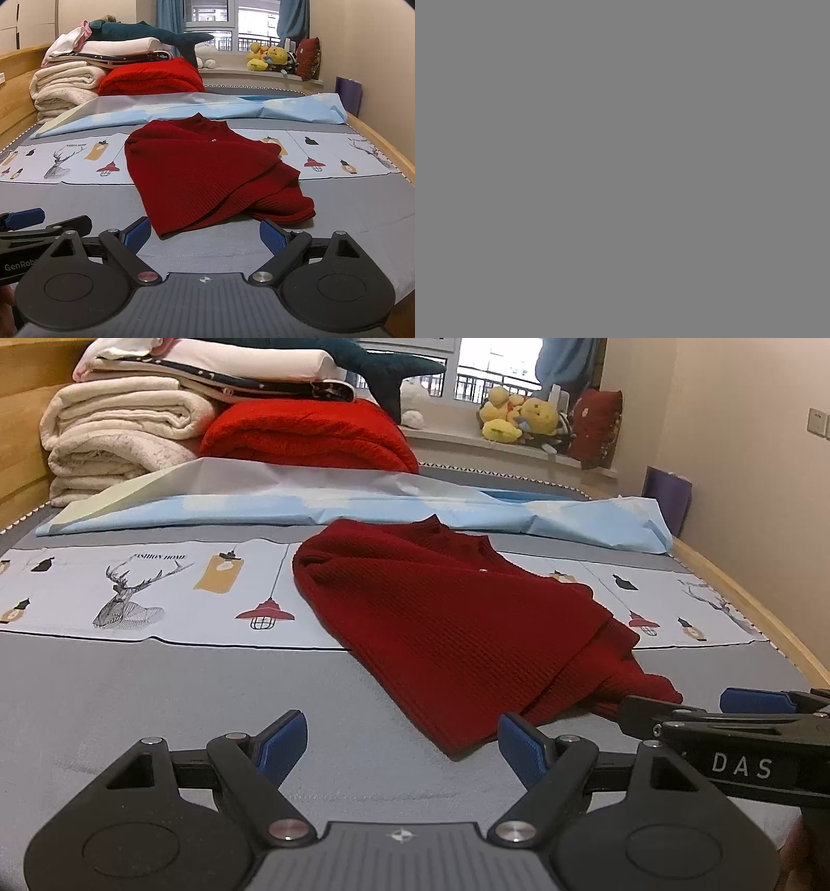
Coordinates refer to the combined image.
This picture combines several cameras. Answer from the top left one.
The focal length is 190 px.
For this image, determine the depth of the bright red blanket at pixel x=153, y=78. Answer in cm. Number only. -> 85.7
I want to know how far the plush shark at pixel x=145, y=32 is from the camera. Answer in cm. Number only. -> 90.5
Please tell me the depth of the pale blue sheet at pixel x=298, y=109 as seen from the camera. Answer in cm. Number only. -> 86.3
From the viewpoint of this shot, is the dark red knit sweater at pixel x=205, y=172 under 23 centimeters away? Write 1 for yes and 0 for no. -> 0
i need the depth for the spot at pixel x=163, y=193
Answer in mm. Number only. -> 414
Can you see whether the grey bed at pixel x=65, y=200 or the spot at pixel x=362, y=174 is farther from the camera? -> spot at pixel x=362, y=174
